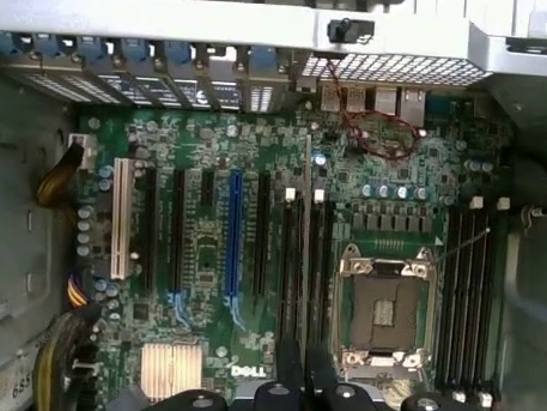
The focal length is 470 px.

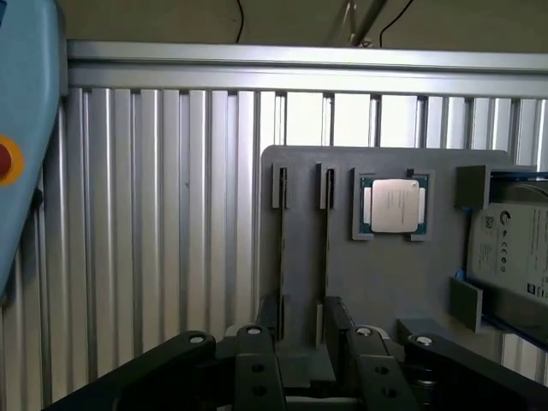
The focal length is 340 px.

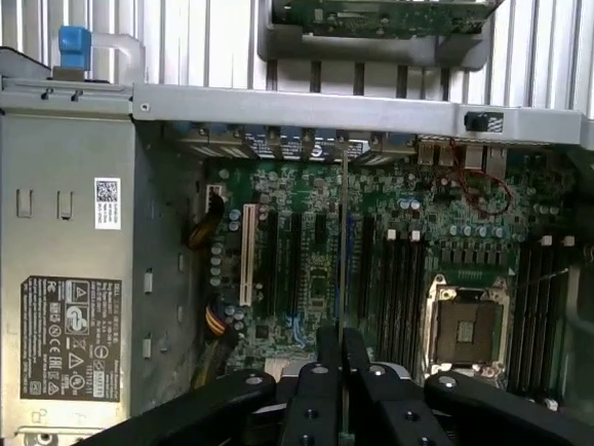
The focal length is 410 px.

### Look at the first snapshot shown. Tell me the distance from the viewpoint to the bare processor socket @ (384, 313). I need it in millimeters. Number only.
357

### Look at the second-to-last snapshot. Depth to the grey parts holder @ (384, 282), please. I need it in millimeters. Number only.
283

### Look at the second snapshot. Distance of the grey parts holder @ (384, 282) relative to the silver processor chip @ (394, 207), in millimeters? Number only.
66

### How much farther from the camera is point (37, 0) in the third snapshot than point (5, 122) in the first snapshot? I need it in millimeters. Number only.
100

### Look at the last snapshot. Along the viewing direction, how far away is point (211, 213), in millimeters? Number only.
288

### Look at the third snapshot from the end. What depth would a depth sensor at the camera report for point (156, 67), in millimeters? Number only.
234

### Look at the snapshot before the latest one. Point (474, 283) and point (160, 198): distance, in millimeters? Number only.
266

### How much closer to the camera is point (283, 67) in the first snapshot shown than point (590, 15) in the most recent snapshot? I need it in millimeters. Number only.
128

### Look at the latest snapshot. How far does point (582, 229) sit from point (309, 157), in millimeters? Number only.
246

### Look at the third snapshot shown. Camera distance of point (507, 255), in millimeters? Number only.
356

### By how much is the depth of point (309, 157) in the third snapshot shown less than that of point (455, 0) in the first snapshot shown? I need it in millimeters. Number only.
54

